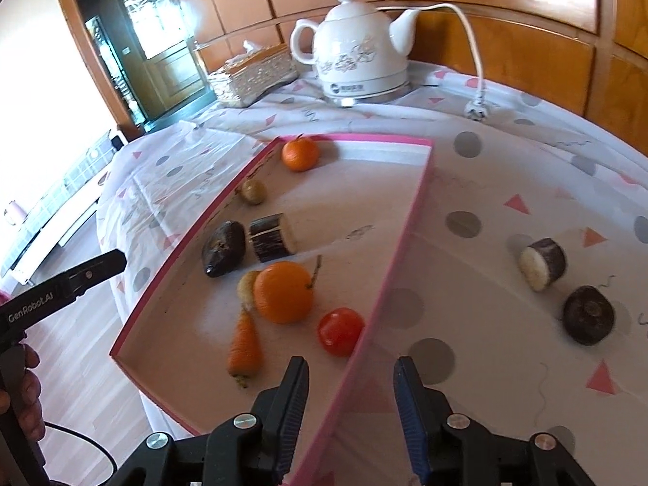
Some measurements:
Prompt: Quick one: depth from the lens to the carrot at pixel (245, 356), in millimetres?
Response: It's roughly 175 mm from the lens.

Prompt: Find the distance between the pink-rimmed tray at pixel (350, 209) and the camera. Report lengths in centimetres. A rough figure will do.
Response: Depth: 26 cm.

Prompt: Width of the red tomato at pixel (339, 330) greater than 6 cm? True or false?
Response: False

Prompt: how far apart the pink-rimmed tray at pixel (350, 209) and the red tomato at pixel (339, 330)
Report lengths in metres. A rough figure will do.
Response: Best guess: 0.13 m.

